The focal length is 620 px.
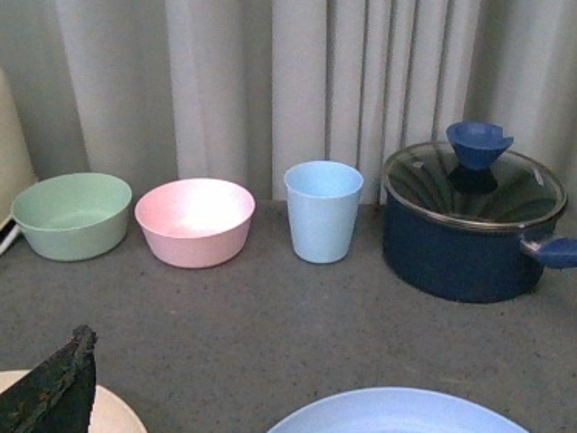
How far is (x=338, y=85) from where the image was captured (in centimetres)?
63.0

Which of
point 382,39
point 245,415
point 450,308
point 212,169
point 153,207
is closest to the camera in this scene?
point 245,415

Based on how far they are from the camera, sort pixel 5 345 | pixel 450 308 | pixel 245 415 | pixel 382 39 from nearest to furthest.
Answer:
1. pixel 245 415
2. pixel 5 345
3. pixel 450 308
4. pixel 382 39

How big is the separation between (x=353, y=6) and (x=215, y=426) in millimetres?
393

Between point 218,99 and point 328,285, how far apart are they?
0.23m

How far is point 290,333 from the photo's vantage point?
1.700ft

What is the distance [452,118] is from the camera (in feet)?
2.13

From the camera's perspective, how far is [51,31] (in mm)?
654

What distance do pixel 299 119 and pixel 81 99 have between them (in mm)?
234

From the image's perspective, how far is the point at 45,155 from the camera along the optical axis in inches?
28.91

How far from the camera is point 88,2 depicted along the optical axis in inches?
23.97

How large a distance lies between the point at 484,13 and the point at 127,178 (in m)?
0.43

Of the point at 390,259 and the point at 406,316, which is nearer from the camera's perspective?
the point at 406,316

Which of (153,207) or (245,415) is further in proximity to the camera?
(153,207)

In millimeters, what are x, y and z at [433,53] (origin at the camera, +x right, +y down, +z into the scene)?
(144, -161, 608)

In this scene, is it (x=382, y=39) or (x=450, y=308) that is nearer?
(x=450, y=308)

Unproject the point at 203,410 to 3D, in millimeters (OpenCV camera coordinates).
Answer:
(-61, 140, 444)

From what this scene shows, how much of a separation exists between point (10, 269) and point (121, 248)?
105 mm

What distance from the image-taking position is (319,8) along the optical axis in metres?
0.59

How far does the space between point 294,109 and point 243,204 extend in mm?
116

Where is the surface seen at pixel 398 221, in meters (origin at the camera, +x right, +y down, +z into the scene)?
(0.101, 0.005, 0.565)

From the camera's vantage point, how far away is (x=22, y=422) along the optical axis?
0.252 ft

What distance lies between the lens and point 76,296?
0.56 m
